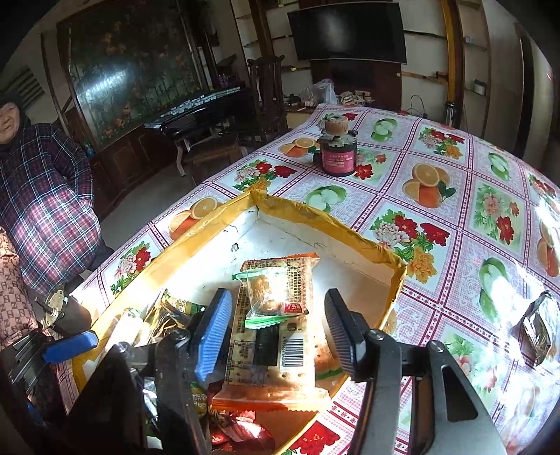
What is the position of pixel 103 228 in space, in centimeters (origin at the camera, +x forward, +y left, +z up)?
(179.4, 190.0, 8.8)

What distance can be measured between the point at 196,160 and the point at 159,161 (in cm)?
156.0

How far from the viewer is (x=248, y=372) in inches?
4.26

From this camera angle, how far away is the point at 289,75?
216.2 cm

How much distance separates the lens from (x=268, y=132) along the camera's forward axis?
142.1 centimetres

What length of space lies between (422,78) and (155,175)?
10.464 ft

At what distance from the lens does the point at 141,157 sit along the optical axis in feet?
7.176

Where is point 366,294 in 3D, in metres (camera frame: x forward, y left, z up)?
(0.175, -0.079, -0.051)

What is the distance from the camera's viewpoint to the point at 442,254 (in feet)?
0.601

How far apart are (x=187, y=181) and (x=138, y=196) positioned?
2.259 feet

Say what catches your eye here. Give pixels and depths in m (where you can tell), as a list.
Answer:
- orange biscuit pack (273,336): 0.125 m
- small clear cookie packet (270,298)

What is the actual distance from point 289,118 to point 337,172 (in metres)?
2.110

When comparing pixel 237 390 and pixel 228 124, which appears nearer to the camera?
pixel 237 390

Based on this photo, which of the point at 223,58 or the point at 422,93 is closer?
the point at 422,93

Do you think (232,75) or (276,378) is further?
(232,75)

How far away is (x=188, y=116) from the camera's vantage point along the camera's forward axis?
1281mm

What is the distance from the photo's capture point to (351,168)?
0.302 meters

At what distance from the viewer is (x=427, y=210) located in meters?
0.229
